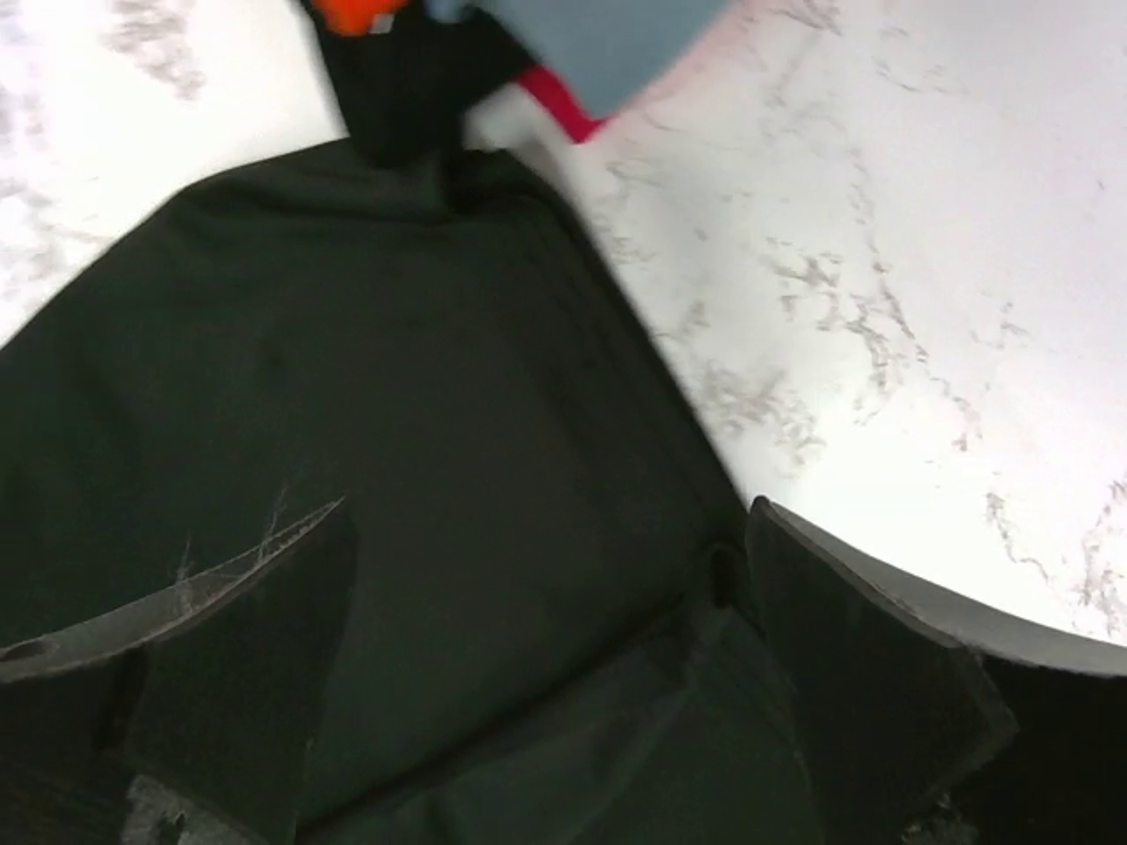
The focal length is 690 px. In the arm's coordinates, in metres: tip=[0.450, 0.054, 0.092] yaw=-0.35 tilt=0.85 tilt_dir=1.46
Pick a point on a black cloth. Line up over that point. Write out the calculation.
Black cloth: at (409, 80)
Going straight down, the gripper lands at: (616, 477)
Gap right in the image ~ -0.057 m
Gap up in the image ~ 0.121 m
Image right, in the arm's axes = (cos(yaw), sin(yaw)) = (cos(-0.35), sin(-0.35)) = (0.939, -0.343)
Image up, in the arm's axes = (-sin(yaw), cos(yaw)) = (0.343, 0.939)
Move = gap right * image right + gap up * image up = -0.057 * (0.939, -0.343) + 0.121 * (0.343, 0.939) = (-0.012, 0.133) m
New position = tip + move = (0.450, 0.054) + (-0.012, 0.133) = (0.438, 0.187) m
Length of the move = sqrt((-0.012)**2 + 0.133**2) = 0.134 m
Lined up before the move (within 0.02 m)? 0.134 >= 0.02, so no
